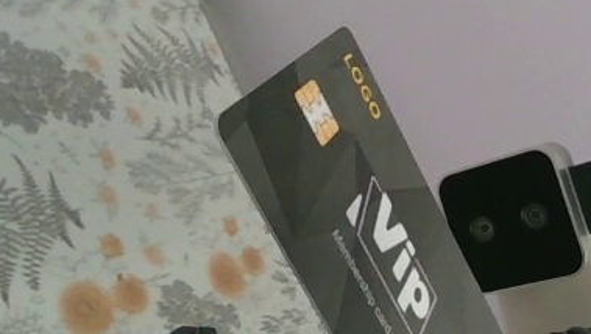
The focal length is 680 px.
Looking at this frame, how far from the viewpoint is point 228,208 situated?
65.5cm

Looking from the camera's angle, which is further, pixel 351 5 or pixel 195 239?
pixel 351 5

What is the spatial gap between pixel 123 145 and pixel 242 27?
12.38 inches

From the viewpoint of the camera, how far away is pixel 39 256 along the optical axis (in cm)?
48.2

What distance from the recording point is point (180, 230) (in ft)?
1.95

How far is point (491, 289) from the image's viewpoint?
0.22 meters

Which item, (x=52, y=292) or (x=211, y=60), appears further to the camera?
(x=211, y=60)

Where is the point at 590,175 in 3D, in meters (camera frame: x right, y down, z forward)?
(0.094, 0.003, 0.206)

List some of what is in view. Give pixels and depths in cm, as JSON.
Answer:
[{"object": "black card", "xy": [364, 216], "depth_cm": 12.7}]

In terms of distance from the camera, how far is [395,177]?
140 millimetres

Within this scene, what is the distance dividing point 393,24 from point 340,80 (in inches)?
25.05

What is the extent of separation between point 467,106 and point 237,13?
12.66 inches

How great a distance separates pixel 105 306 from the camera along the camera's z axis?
1.645 feet

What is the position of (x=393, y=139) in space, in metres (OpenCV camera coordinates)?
(0.021, -0.006, 0.144)

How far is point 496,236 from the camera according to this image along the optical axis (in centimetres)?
21.7

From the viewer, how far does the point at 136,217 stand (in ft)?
1.85

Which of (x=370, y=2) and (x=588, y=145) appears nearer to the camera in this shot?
(x=588, y=145)

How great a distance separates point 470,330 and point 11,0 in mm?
534
